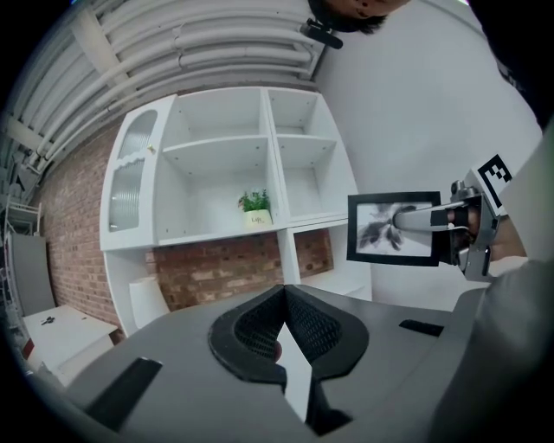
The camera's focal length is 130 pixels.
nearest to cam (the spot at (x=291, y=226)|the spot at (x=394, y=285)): the spot at (x=291, y=226)
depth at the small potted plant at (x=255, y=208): 51.0 cm
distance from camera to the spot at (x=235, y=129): 62.8 cm
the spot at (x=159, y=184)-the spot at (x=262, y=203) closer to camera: the spot at (x=159, y=184)
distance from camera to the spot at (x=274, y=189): 41.4 cm
